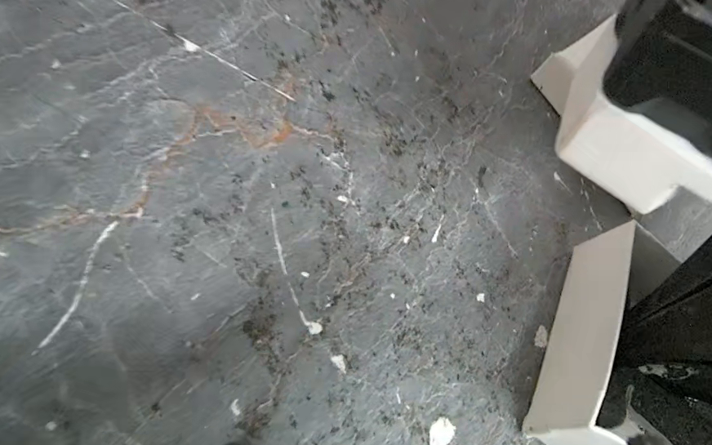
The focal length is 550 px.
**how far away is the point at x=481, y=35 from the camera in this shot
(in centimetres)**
23.3

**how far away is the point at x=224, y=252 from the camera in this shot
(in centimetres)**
16.9

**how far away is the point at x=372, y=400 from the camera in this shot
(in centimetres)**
17.0

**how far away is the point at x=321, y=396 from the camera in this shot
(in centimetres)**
16.5

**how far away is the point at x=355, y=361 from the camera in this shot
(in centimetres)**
17.2

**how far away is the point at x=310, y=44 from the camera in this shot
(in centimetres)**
20.2

